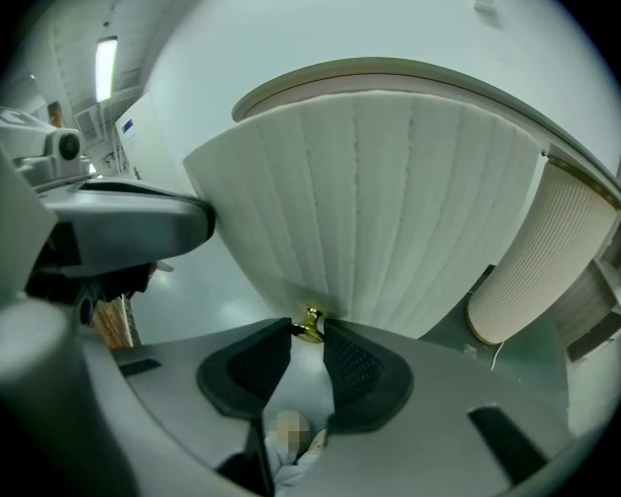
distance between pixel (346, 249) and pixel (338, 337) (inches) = 2.2
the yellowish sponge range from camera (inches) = not found
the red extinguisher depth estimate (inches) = not in frame
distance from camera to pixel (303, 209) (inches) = 2.6
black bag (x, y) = not visible
